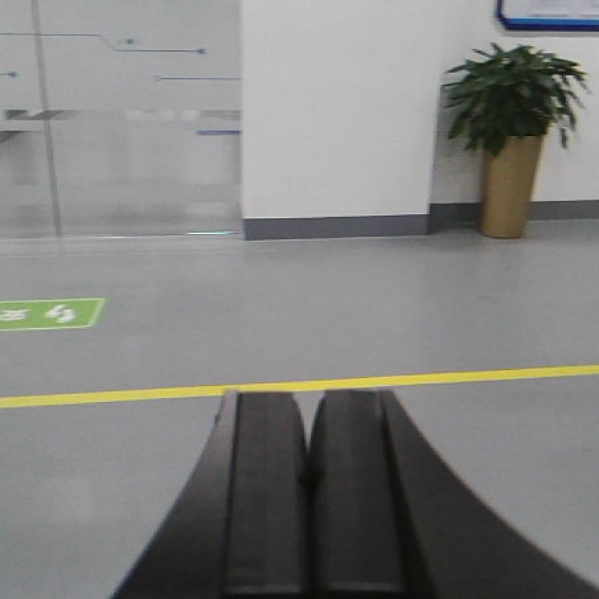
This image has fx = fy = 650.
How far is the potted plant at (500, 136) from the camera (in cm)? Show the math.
Physical size ≈ 77.0 cm
Edges: (482, 200), (526, 45)
Size in the image = √((526 − 482)² + (200 − 45)²) = 161 px
Depth = focal length × physical size ÷ size in the image = 650 × 77.0 ÷ 161 = 310.9 cm
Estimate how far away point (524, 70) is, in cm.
295.3
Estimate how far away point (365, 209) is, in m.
3.27
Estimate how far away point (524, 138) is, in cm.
316.1
